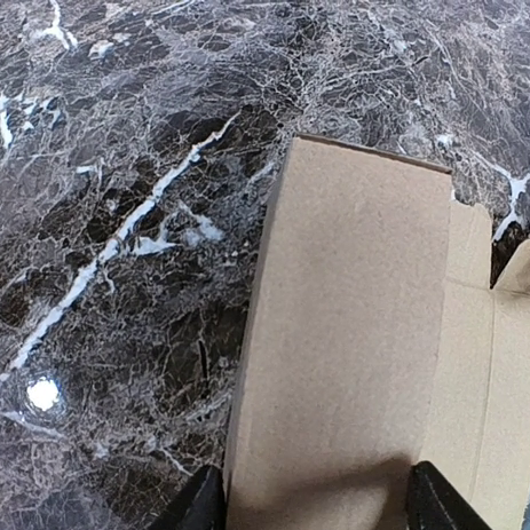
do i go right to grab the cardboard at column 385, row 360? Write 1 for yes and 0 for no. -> 1
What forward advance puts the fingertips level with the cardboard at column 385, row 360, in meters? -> 0.018 meters in the pointing direction.
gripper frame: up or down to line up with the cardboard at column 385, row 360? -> The gripper should go up.
